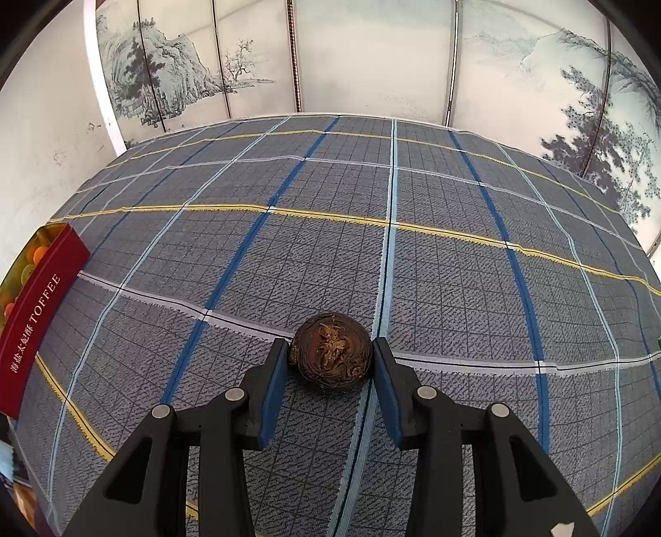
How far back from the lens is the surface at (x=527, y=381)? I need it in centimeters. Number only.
10.3
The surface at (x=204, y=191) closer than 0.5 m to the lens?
yes
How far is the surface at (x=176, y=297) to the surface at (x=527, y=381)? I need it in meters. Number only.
0.228
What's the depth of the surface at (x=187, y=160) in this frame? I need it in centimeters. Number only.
32.3
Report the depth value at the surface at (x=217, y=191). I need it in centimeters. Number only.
23.9
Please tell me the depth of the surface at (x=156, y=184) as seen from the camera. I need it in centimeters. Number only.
28.0
